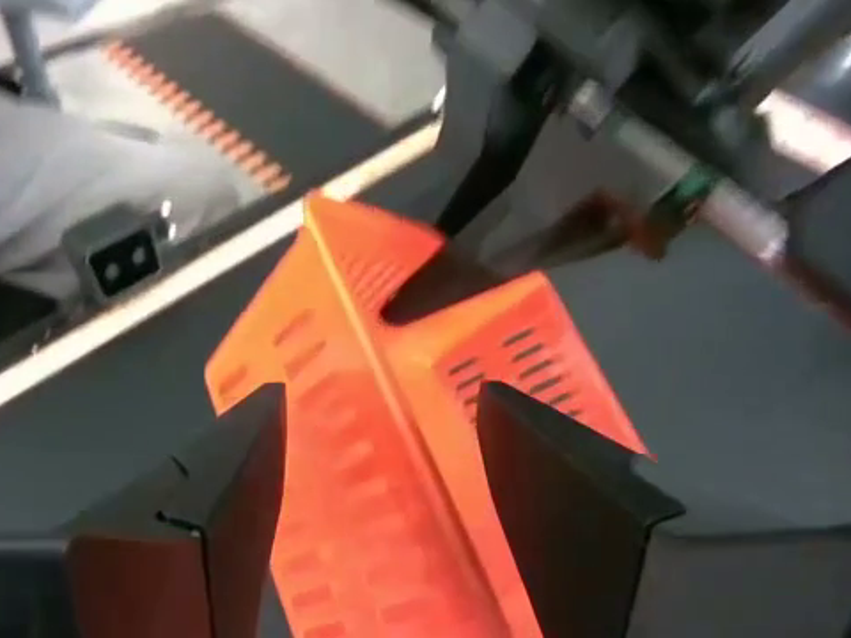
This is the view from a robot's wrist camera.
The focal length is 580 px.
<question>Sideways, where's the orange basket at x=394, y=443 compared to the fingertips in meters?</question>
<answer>left by 0.001 m</answer>
